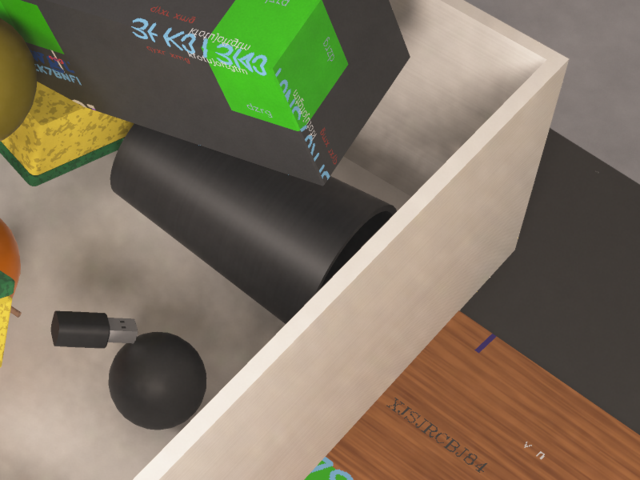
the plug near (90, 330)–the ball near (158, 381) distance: 3.4 centimeters.
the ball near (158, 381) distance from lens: 90.0 centimeters.
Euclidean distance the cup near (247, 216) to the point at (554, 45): 111.3 centimeters.
